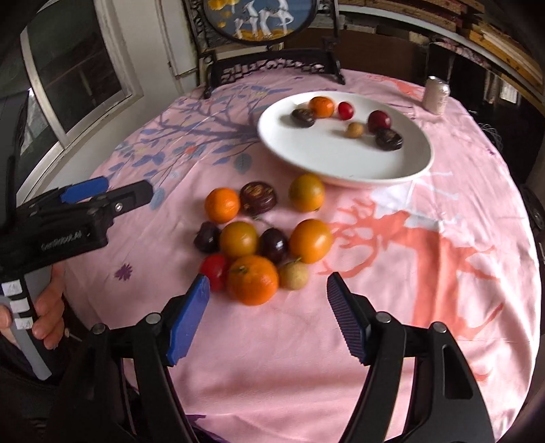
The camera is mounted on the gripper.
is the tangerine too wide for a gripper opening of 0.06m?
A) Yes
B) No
B)
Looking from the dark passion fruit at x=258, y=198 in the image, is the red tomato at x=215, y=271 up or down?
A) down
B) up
A)
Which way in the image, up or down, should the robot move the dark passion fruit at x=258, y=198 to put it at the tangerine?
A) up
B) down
B)
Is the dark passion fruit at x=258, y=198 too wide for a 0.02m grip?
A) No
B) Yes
B)
